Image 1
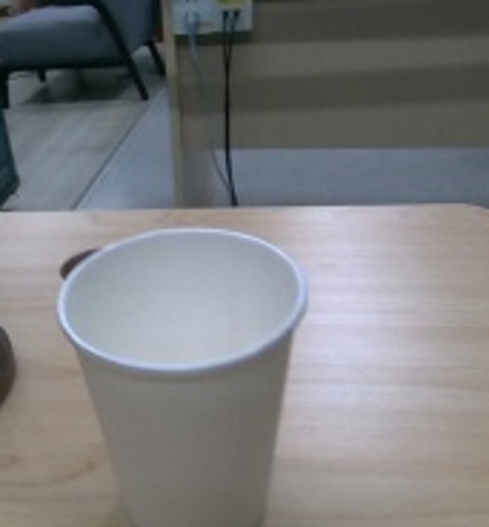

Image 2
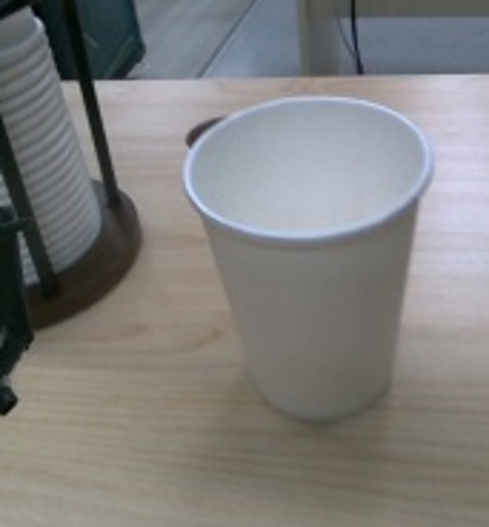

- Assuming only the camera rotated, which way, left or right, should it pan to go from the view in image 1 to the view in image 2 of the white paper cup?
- left
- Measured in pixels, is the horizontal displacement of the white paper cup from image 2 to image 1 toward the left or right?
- left
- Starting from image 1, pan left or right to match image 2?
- left
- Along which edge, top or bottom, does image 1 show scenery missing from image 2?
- top
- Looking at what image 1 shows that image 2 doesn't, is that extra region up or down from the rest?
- up
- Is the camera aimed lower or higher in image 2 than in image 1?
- lower
